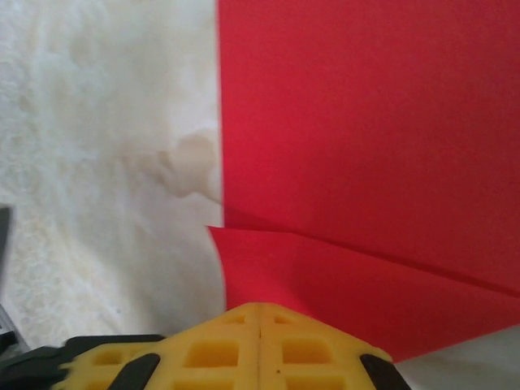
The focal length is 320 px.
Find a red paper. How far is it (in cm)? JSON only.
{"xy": [410, 312], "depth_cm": 8.1}
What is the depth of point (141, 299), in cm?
17.6
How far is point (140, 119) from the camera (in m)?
0.147
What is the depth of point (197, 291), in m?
0.140
